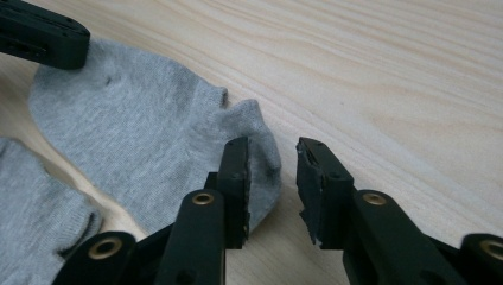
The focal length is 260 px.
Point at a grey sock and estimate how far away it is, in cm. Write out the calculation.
Pixel: (137, 120)
Edge pixels: (123, 205), (189, 70)
Apparent size = sqrt((189 - 123)^2 + (205 - 70)^2) = 150 px
True size ≈ 7.3 cm
Distance from the camera = focal length * true size / apparent size = 260 * 7.3 / 150 = 12.7 cm
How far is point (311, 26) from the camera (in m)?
0.16
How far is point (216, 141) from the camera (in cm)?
10.9
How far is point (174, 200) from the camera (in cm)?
10.2
